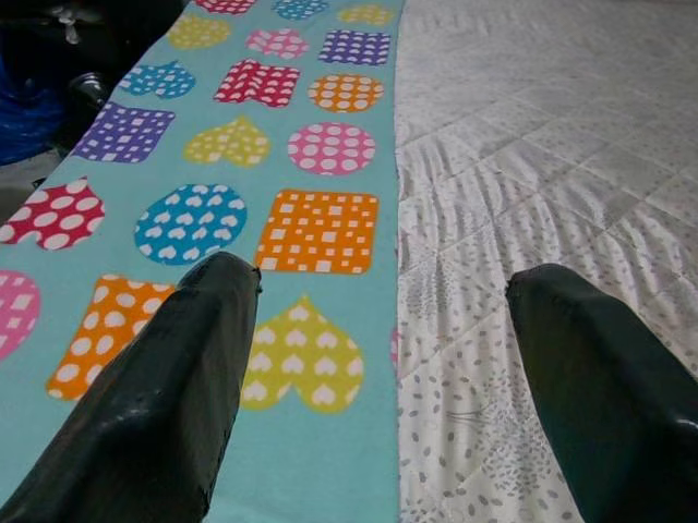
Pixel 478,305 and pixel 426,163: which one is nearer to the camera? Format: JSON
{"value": "pixel 478,305"}
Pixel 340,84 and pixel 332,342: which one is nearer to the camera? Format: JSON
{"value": "pixel 332,342"}
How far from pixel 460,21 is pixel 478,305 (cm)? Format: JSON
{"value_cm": 76.8}
